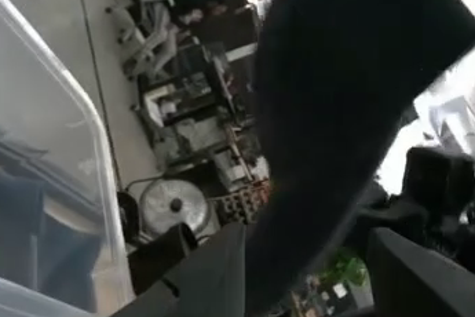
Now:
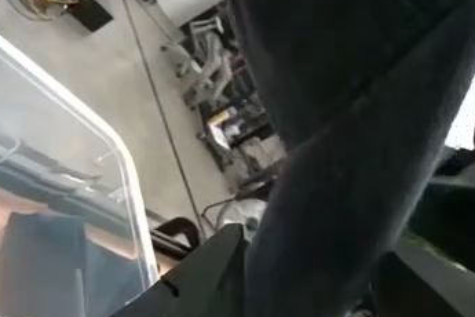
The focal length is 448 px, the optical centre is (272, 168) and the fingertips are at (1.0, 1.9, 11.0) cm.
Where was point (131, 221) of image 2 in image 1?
[101, 195]
